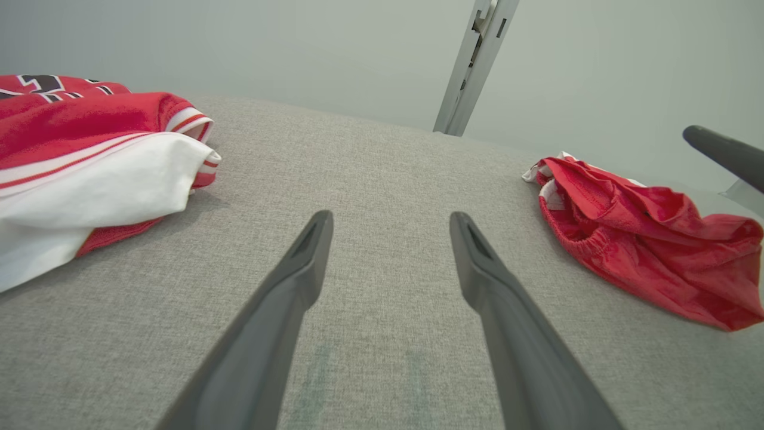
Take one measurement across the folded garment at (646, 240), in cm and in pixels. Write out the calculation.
True span ≈ 8.3 cm
Endpoints: (627, 292), (666, 187)
Span in the image = √((666 − 627)² + (292 − 187)²) = 112 px
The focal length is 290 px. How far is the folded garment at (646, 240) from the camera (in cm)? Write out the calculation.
Distance from the camera = focal length × true span / span in the image = 290 × 8.3 / 112 = 21.5 cm
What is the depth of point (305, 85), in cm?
62.0
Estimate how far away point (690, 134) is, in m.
0.199
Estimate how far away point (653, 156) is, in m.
0.759
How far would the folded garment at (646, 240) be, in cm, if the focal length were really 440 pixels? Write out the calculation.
Distance from the camera = focal length × true span / span in the image = 440 × 8.3 / 112 = 32.6 cm
